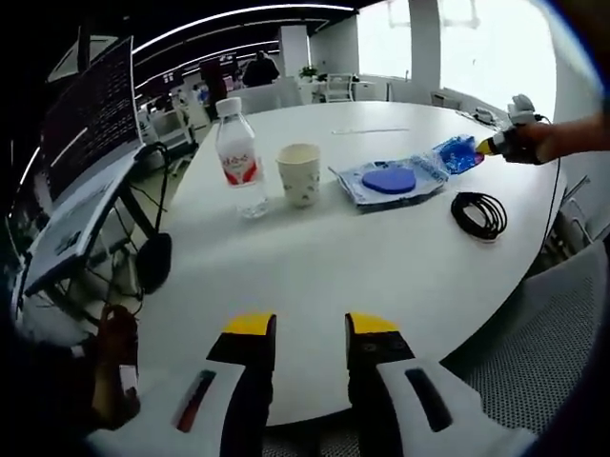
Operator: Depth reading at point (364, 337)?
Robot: about 3.3 in
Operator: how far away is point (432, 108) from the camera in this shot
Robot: about 42.0 in
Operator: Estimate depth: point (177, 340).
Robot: about 6.3 in
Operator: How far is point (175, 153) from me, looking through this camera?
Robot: about 86.6 in
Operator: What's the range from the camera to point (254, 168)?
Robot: about 9.7 in
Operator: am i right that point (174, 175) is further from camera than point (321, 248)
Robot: yep
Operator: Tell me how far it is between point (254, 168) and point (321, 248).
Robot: about 5.2 in
